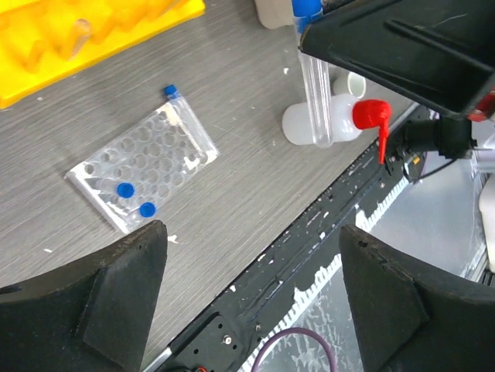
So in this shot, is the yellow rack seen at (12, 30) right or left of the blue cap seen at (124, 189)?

Left.

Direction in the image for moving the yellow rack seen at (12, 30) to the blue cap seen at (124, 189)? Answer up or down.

Down.

